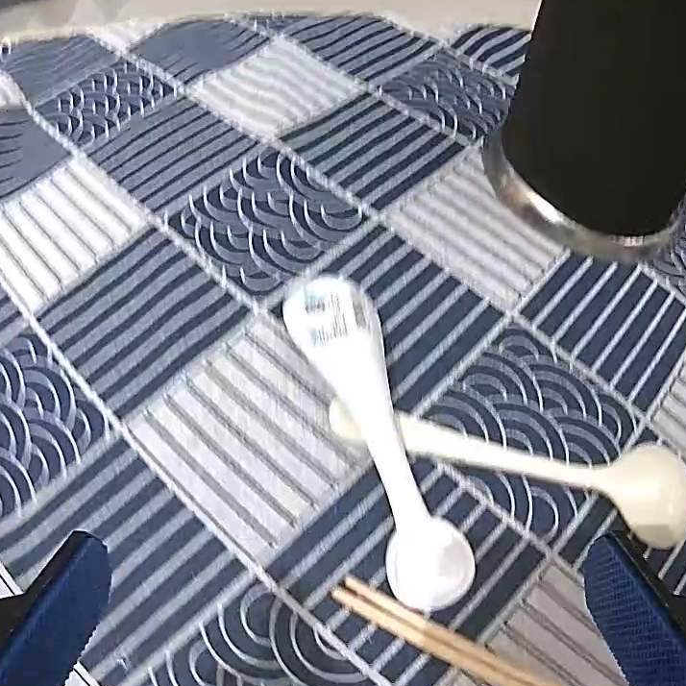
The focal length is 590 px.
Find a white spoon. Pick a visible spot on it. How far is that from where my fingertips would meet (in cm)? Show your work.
Where the fingertips would meet: at (343, 526), depth: about 13.1 cm
White spoon: at (332, 321), depth: about 22.1 cm
Ahead = object depth - fingertip depth = 22.1 - 13.1 = 9.0 cm
Right of the fingertips: about -0.4 cm
Down from the fingertips: about -5.3 cm
Distance = sqrt(ahead^2 + right^2 + down^2) = sqrt(9.0^2 + (-0.4)^2 + (-5.3)^2) = 10.5 cm
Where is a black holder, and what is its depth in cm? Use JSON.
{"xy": [652, 43], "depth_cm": 17.1}
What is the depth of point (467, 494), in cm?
21.3
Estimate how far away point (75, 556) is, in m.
0.095
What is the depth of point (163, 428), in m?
0.219
